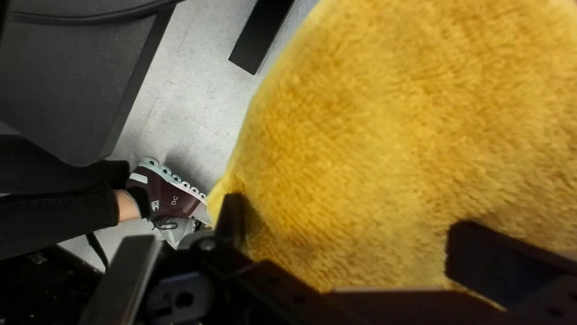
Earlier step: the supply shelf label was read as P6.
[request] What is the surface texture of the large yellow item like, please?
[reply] Soft and fuzzy
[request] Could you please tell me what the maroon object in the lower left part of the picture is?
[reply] A sneaker
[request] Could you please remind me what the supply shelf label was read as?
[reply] The supply shelf label was read as P6.
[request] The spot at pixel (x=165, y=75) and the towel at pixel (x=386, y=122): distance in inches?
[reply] around 34.3 in
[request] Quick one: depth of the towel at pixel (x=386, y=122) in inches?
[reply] around 5.1 in
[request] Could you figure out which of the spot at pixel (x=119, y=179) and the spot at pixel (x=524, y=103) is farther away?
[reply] the spot at pixel (x=119, y=179)
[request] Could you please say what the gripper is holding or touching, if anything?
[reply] The gripper appears to be touching a fuzzy yellow cloth.
